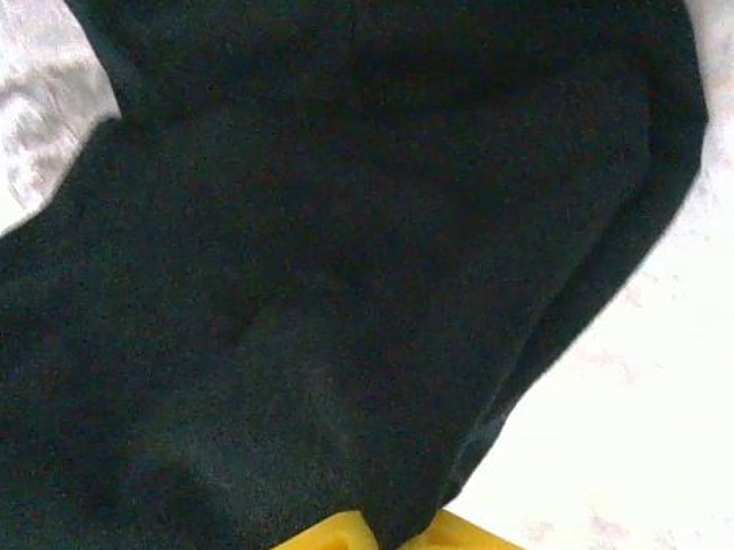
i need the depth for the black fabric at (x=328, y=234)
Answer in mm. That's 220 mm.
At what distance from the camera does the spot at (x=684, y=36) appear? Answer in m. About 0.179 m.
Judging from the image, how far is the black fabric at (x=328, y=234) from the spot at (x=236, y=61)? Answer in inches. About 3.5 in apart.
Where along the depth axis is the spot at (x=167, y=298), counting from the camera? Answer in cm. 22.1 cm or so.
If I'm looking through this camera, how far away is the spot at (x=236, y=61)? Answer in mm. It's about 257 mm away.
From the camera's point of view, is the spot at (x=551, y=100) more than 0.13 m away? Yes
